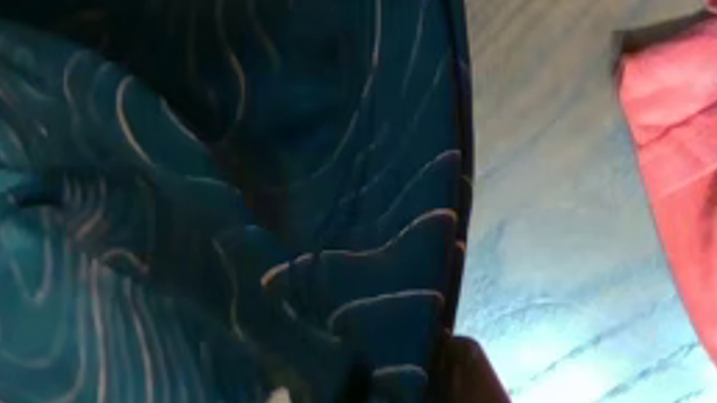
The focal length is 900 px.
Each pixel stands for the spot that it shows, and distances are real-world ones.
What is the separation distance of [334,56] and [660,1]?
4.51 inches

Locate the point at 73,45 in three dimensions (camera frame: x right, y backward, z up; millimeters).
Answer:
(-103, -330, 57)

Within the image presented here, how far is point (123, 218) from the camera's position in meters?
0.346

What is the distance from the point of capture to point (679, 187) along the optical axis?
1.001ft

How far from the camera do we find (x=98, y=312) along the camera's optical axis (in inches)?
14.23

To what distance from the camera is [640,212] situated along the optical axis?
1.050 feet

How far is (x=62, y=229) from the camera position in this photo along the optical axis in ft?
1.165

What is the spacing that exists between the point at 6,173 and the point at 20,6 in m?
0.064

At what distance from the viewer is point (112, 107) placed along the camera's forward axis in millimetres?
325

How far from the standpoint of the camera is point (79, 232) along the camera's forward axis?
35.4 cm

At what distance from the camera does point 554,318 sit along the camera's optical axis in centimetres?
34.0

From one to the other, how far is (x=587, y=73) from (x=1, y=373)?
0.259 meters

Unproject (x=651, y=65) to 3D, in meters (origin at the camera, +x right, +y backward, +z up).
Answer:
(0.099, -0.296, 0.046)

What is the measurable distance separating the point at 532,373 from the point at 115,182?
0.562ft

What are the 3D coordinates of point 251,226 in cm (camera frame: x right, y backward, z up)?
(-3.7, -32.8, -0.8)

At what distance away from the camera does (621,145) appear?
0.315 metres
